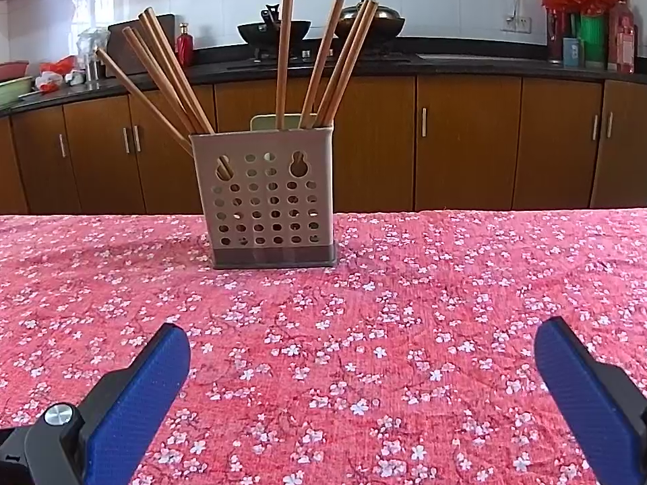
Operator: need width of the grey perforated utensil holder at 268,215
Robot: About 12.8 centimeters
Operator: What is the distance between the camera and the red floral cloth at 365,461?
Robot: About 20.7 centimeters
Operator: Calculate the distance from the grey perforated utensil holder at 268,215 to the red floral cloth at 365,461.
Robot: About 25.1 centimeters
